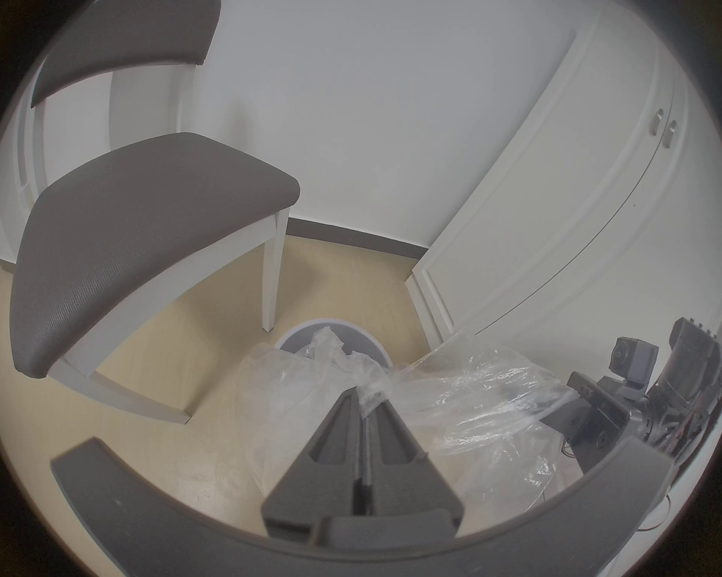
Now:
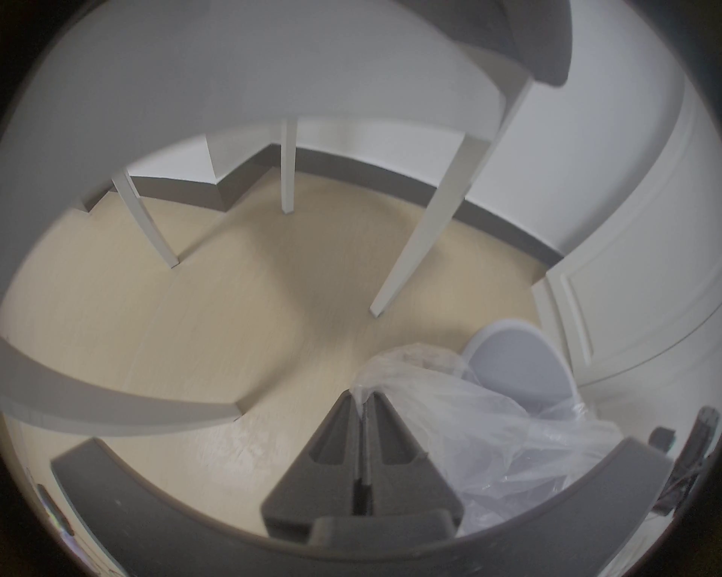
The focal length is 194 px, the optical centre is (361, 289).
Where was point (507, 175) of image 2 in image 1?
[365, 201]
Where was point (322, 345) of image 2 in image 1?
[233, 359]
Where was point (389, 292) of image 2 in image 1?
[267, 314]
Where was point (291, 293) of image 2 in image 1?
[205, 327]
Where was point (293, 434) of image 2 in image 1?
[226, 423]
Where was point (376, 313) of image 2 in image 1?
[267, 329]
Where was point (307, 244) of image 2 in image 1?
[211, 288]
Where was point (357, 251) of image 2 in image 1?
[249, 286]
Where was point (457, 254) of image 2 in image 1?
[332, 271]
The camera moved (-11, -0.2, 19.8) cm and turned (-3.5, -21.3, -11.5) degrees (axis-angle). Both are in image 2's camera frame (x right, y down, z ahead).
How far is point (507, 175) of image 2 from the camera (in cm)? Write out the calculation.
Match in image 1: (365, 201)
Lens distortion: too large to triangulate
Estimated depth ≈ 48.9 cm
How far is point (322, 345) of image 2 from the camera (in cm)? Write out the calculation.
Match in image 1: (233, 359)
Lens distortion: too large to triangulate
Estimated depth ≈ 35.2 cm
